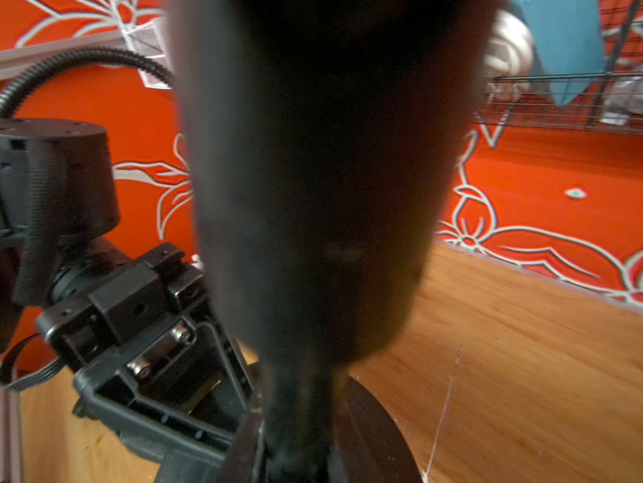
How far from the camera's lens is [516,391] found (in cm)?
36.7

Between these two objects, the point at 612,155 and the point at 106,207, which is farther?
the point at 612,155

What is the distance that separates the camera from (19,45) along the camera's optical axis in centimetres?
35.7

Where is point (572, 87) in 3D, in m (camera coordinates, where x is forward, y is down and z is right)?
(0.304, -0.150, 0.260)

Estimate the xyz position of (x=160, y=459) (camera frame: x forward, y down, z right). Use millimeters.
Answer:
(122, 95, -76)

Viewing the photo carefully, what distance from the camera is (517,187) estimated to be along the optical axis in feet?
1.56

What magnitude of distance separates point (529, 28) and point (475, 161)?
0.845ft

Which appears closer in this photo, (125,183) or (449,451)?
(449,451)

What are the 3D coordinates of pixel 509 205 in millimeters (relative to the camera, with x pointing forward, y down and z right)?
(500, -58, 323)

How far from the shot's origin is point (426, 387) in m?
0.38

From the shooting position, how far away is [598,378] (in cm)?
37.0

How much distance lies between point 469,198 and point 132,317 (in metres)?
0.56

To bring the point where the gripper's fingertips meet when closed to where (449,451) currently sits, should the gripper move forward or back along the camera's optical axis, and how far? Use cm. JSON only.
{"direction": "forward", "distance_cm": 22.9}

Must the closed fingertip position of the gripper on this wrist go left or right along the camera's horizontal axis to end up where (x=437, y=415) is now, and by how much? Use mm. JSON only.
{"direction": "right", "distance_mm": 150}

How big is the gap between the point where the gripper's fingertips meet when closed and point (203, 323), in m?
0.07

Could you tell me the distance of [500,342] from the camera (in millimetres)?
417

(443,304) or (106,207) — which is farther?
(443,304)

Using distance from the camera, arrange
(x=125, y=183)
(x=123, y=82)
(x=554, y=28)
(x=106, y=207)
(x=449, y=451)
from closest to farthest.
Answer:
1. (x=106, y=207)
2. (x=554, y=28)
3. (x=449, y=451)
4. (x=123, y=82)
5. (x=125, y=183)

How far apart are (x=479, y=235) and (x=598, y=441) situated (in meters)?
0.32

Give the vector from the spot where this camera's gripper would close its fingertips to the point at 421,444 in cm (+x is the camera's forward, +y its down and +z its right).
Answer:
(23.6, 17.2, 12.3)

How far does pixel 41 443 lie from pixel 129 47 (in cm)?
60.2

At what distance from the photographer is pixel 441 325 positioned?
0.45 meters

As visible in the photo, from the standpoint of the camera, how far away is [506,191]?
492 millimetres

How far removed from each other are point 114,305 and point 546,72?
412 mm

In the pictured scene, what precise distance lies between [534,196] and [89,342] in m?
0.58

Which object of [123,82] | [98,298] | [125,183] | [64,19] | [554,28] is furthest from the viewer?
[125,183]

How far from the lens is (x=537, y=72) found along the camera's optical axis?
0.980 ft
